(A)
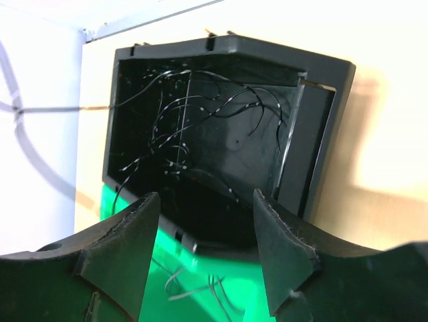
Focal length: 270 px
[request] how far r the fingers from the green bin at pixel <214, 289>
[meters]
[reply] 0.136 m.
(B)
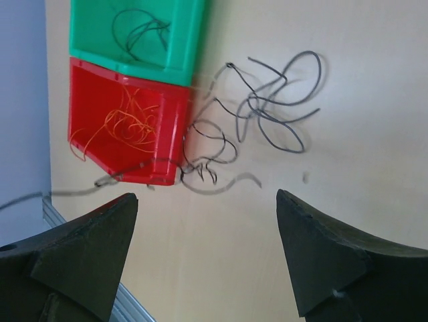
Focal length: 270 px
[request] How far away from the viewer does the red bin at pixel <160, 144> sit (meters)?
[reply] 0.304 m.
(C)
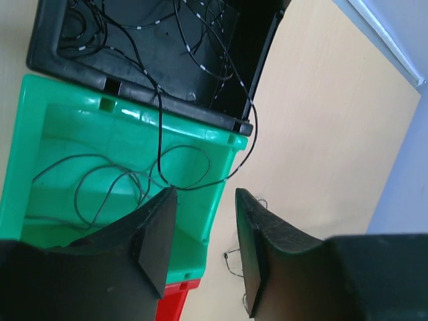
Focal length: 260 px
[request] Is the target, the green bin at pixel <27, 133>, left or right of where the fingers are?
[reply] Left.
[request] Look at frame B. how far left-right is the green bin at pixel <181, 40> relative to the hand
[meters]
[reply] Left 0.028 m.
